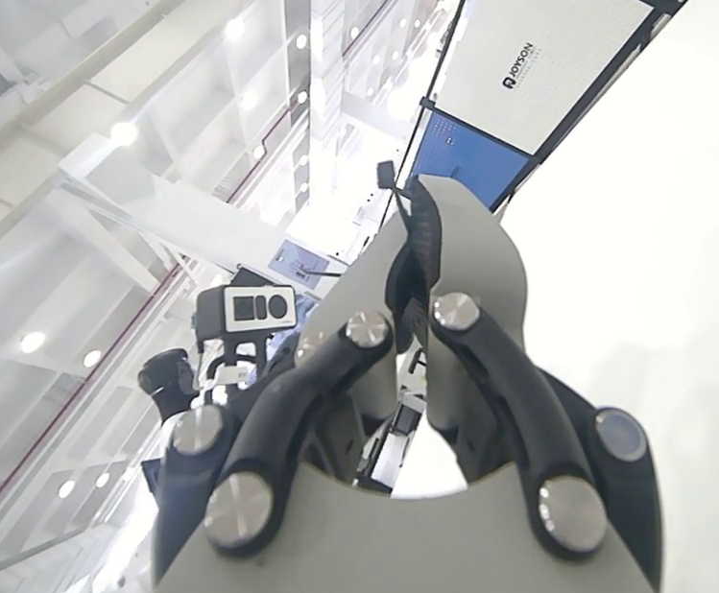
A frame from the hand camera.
Operator: Work out how far the spot at [285, 71] is from the spot at [139, 303].
(A) 3.9 feet
(B) 7.7 feet
(C) 15.5 feet
(D) 30.9 feet
Robot: C
Operator: Between the spot at [431, 147] and the spot at [41, 346], which is further from where the shot was taken?
(A) the spot at [41, 346]
(B) the spot at [431, 147]
Robot: A
Operator: Give an estimate of the distance between the spot at [52, 25] and the spot at [113, 120].
(A) 2.1 feet
(B) 1.0 feet
(C) 4.6 feet
Robot: C
Operator: For this image, determine the depth of the spot at [113, 120].
(A) 27.2 feet
(B) 16.9 feet
Robot: B
Operator: Please identify which of the spot at [285, 71] and the spot at [52, 25] is nearest the camera.
(A) the spot at [285, 71]
(B) the spot at [52, 25]
Robot: B
